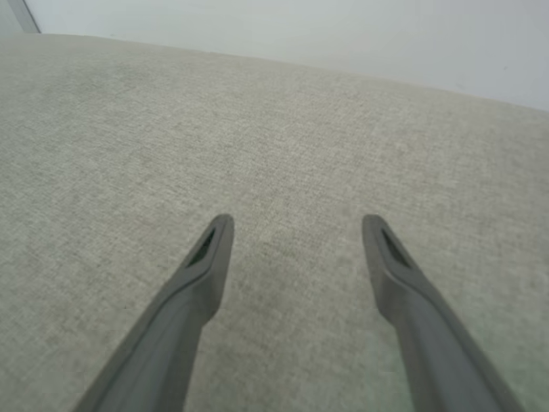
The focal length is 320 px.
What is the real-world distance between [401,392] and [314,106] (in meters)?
0.17

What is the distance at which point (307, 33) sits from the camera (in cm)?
43.8

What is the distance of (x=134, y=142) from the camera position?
0.18 m

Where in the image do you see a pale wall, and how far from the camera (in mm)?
[400, 32], 377 mm

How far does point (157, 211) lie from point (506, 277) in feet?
0.44

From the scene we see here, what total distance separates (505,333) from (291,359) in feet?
0.21

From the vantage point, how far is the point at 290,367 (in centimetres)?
8.8

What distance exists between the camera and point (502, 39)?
32.8 centimetres

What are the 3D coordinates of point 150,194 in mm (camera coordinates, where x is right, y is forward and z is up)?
(-55, 145, 5)

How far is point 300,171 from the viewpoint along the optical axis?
5.92 inches

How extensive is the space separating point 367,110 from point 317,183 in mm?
84

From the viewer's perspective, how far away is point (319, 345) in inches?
3.61

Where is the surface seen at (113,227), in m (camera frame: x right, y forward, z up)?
(-0.065, 0.133, -0.009)

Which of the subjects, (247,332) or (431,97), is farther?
(431,97)

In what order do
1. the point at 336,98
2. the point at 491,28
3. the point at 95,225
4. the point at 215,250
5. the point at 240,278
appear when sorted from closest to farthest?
the point at 215,250, the point at 240,278, the point at 95,225, the point at 336,98, the point at 491,28

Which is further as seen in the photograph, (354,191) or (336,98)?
(336,98)

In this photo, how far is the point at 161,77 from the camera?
254 mm

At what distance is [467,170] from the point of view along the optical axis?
14.5 centimetres
